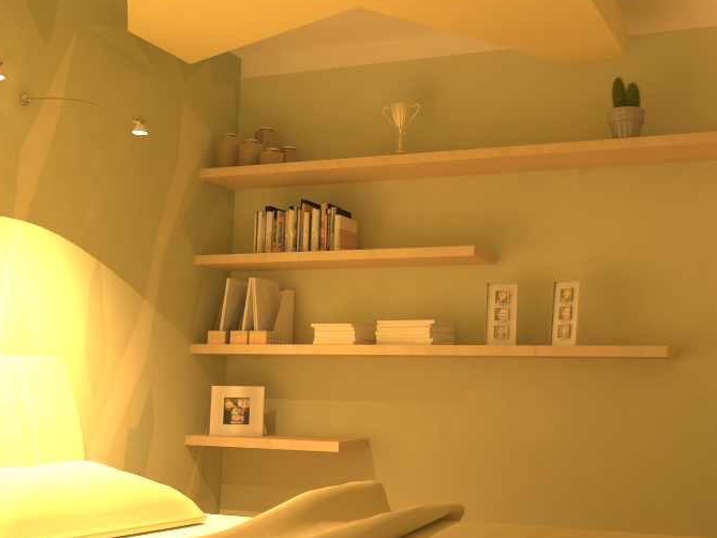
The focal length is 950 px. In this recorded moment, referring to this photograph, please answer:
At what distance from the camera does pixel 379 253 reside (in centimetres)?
398

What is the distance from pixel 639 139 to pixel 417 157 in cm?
92

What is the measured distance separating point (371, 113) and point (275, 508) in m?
2.30

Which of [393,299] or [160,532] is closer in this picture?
[160,532]

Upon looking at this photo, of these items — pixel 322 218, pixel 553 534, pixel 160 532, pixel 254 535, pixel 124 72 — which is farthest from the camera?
pixel 322 218

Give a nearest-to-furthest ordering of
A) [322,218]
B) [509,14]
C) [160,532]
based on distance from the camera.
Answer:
1. [160,532]
2. [509,14]
3. [322,218]

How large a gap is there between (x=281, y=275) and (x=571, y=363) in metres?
1.44

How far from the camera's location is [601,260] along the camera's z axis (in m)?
3.88

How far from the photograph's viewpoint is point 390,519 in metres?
2.40

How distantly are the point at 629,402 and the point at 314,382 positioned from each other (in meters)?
1.43

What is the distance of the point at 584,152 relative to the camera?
369cm

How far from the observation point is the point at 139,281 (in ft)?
13.2

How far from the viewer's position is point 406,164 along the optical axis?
4002mm

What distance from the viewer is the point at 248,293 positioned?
14.0ft

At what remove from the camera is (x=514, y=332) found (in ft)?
12.6

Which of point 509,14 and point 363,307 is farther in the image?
point 363,307

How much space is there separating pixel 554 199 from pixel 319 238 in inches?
41.0

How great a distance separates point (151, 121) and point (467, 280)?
151cm

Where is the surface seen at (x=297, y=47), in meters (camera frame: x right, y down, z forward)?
(-0.29, -1.06, 4.56)

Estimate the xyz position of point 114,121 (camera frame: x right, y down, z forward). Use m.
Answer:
(-0.98, -0.59, 3.89)

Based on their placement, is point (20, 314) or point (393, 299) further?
point (393, 299)

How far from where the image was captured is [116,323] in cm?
388

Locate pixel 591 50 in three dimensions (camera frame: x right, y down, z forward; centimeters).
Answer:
(93, -87, 373)
